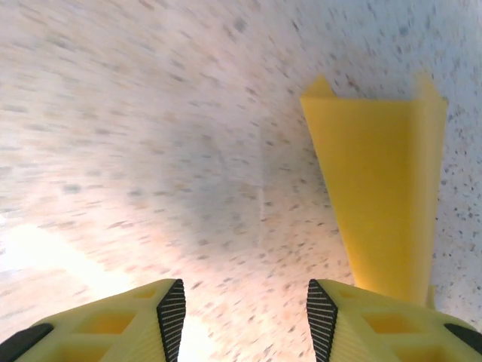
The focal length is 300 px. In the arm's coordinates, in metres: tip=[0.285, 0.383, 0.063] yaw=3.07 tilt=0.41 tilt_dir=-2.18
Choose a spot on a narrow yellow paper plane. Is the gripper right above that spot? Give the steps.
Narrow yellow paper plane: pixel (384, 196)
Going straight down, the gripper lands at: (221, 243)
Error right in the picture ≈ 0.090 m
Error up in the picture ≈ 0.019 m
Picture right, in the arm's axes = (cos(yaw), sin(yaw)) = (cos(3.07), sin(3.07)) = (-0.997, 0.072)
Picture up, in the arm's axes = (-sin(yaw), cos(yaw)) = (-0.072, -0.997)
Move = error right * picture right + error up * picture up = 0.090 * (-0.997, 0.072) + 0.019 * (-0.072, -0.997) = (-0.091, -0.012) m
Target = tip + move = (0.285, 0.383) + (-0.091, -0.012) = (0.194, 0.371) m
Distance to move = sqrt((-0.091)^2 + (-0.012)^2) = 0.092 m
Lined up (within 0.02 m)? 0.092 >= 0.02, so no
